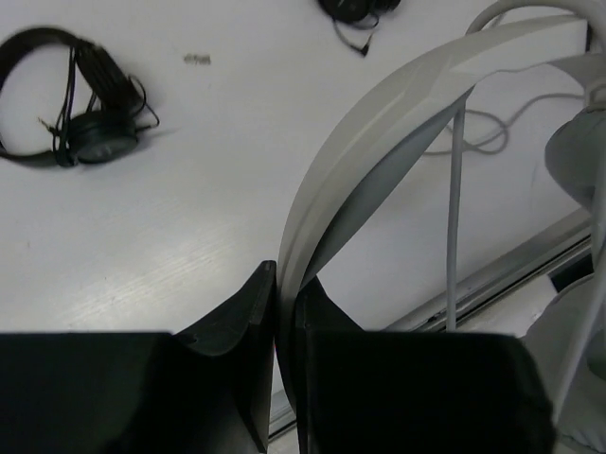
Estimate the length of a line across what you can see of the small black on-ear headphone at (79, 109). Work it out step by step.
True size ≈ 12.5 cm
Opposite edges: (79, 38), (79, 162)
Size in the image = 162 - 38 = 124 px
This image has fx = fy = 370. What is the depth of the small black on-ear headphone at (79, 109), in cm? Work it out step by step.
Depth = focal length × true size / size in the image = 370 × 12.5 / 124 = 37.3 cm
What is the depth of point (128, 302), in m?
0.400
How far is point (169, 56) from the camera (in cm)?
43.1
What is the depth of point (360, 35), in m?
0.467
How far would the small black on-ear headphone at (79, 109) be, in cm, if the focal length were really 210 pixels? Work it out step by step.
Depth = focal length × true size / size in the image = 210 × 12.5 / 124 = 21.2 cm
